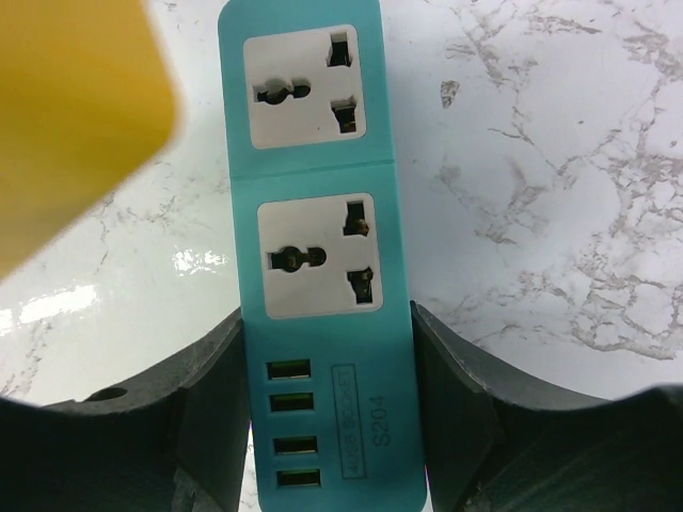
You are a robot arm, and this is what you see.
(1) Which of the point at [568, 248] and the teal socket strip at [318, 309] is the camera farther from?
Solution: That would be the point at [568, 248].
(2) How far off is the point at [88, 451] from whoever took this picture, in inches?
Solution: 2.0 in.
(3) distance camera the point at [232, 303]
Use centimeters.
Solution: Roughly 16.4 cm.
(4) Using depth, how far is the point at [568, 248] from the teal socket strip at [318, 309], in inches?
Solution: It's about 3.7 in.
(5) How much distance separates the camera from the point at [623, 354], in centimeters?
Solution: Around 14.3 cm.
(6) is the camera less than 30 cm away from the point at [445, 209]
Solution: yes
